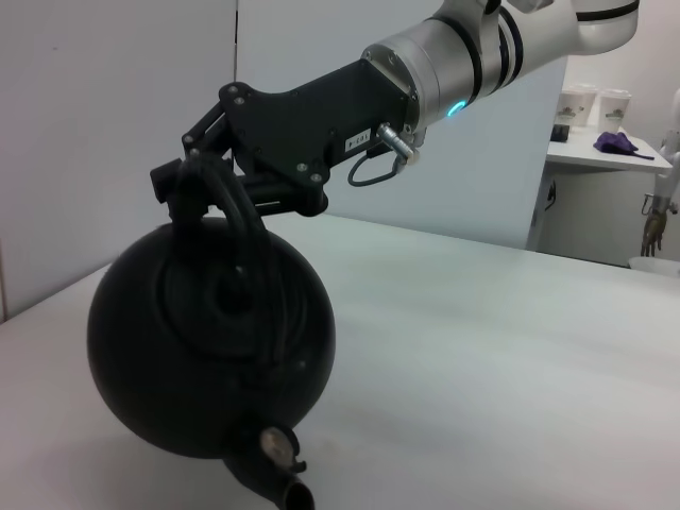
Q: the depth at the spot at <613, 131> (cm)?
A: I'd estimate 210.3 centimetres.
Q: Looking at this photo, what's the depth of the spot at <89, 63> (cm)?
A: The spot at <89, 63> sits about 57.2 centimetres away.
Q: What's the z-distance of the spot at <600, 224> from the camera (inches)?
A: Approximately 91.8 inches.
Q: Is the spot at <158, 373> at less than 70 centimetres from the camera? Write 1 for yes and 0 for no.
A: 1
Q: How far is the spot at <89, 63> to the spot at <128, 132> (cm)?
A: Somewhere around 8.6 centimetres.
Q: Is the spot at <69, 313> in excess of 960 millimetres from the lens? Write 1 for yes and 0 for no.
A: 0
